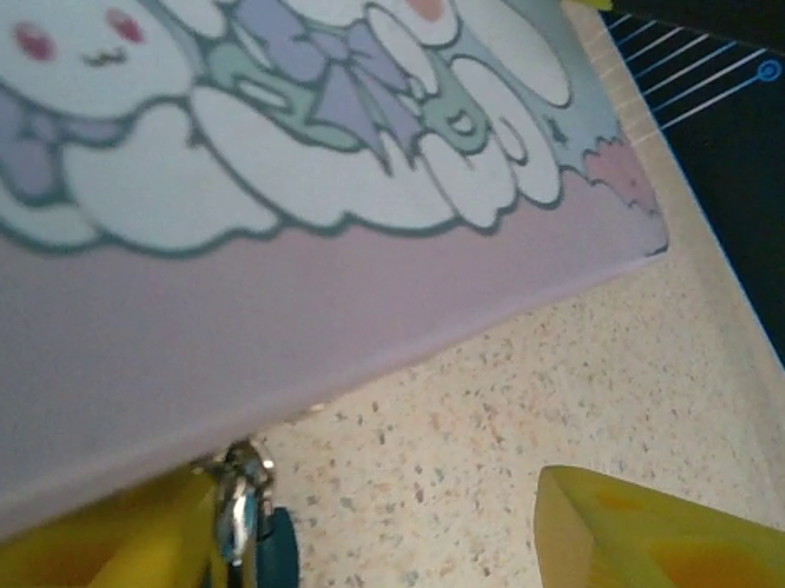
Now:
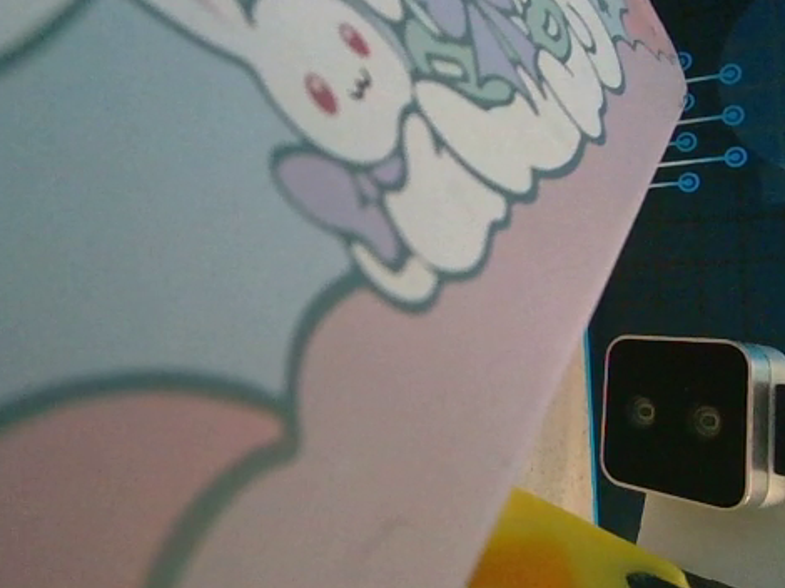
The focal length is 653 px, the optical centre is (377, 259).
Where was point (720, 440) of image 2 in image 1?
out of view
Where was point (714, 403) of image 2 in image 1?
out of view
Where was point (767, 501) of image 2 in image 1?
out of view
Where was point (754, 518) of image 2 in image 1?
out of view
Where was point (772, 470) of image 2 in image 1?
out of view
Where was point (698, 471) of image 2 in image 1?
out of view
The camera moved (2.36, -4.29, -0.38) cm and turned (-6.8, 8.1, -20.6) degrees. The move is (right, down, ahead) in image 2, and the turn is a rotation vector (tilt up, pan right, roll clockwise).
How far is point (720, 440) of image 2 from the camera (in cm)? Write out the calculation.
Same point in image 1: out of view, so can't triangulate
Depth ≈ 16.1 cm
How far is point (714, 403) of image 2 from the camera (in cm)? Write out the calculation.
Same point in image 1: out of view, so can't triangulate
Depth ≈ 16.4 cm
